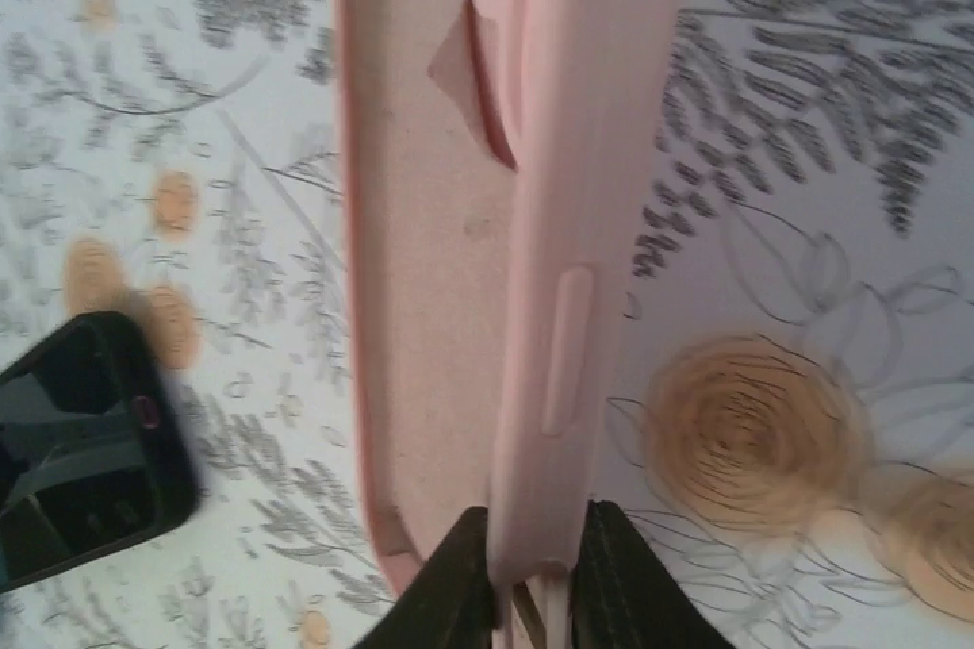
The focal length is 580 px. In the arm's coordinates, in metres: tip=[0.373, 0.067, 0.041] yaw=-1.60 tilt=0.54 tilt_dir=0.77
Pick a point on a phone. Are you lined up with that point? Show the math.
Phone: at (75, 467)
Going straight down, the gripper lands at: (606, 476)
Offset right in the picture ~ -0.186 m
Offset up in the picture ~ -0.019 m
Picture right, in the arm's axes = (cos(yaw), sin(yaw)) = (cos(-1.60), sin(-1.60)) = (-0.029, -1.000)
Picture up, in the arm's axes = (-sin(yaw), cos(yaw)) = (1.000, -0.029)
Move = offset right * picture right + offset up * picture up = -0.186 * (-0.029, -1.000) + (-0.019) * (1.000, -0.029) = (-0.014, 0.187) m
Target = tip + move = (0.373, 0.067) + (-0.014, 0.187) = (0.359, 0.254) m
Distance to move = sqrt((-0.014)**2 + 0.187**2) = 0.188 m
Lined up (within 0.02 m)? 0.188 >= 0.02, so no
